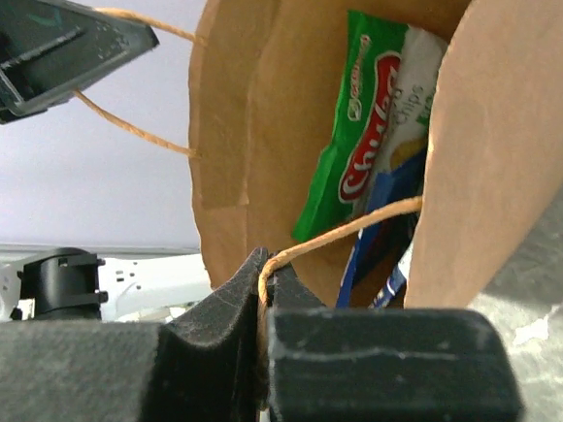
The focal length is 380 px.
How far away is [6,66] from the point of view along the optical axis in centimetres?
20.5

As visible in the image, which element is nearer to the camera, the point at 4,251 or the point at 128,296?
the point at 128,296

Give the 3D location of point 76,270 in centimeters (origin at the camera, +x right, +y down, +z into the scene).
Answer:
(-23.8, 6.8, 44.1)

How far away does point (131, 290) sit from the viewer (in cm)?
46.0

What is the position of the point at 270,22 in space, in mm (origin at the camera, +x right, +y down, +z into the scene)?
(-7, -119, 239)

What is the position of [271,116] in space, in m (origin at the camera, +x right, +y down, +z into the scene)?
(-0.007, -0.065, 0.263)

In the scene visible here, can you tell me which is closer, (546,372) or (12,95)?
(12,95)

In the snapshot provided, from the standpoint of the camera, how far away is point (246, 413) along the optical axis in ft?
0.23

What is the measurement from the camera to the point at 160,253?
89.5 centimetres

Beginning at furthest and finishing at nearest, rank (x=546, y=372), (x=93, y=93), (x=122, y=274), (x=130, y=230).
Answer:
(x=130, y=230) → (x=93, y=93) → (x=122, y=274) → (x=546, y=372)

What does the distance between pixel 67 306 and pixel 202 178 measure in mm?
277

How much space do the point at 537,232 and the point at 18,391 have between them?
45.0 cm

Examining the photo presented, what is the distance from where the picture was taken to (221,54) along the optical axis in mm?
238

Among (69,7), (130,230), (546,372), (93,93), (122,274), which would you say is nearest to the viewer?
(69,7)

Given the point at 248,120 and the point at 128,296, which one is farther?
the point at 128,296

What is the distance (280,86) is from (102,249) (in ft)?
2.36

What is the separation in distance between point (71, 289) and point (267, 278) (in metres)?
0.40

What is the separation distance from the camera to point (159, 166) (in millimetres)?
744

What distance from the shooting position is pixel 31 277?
0.43 metres

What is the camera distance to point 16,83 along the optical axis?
0.686ft

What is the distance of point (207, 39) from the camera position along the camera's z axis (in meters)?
0.23

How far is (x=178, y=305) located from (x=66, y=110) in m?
0.37
